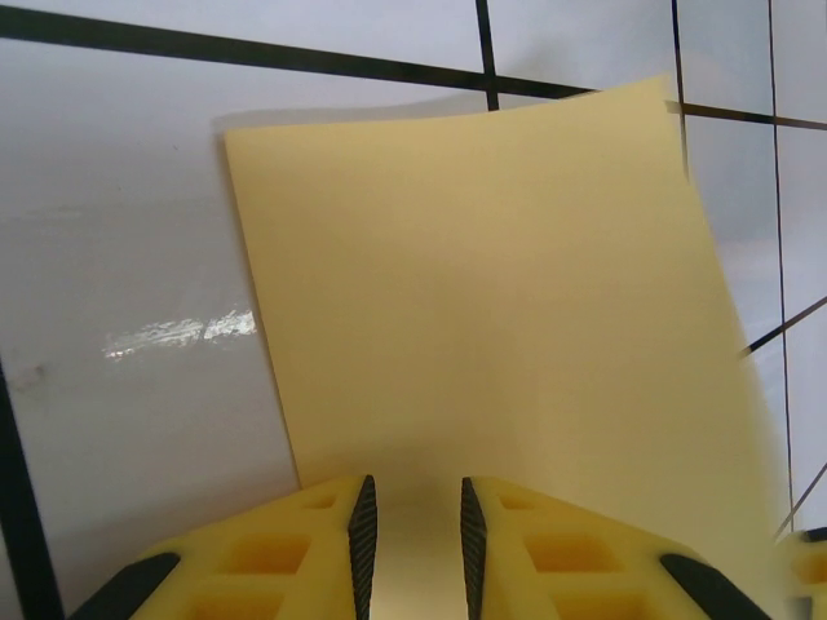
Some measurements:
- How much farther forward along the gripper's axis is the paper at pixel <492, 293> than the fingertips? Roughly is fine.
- Approximately 4 cm.
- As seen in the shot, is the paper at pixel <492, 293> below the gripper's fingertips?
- No.
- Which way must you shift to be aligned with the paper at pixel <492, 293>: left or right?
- Right.
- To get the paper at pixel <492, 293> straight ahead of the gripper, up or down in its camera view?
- Up.
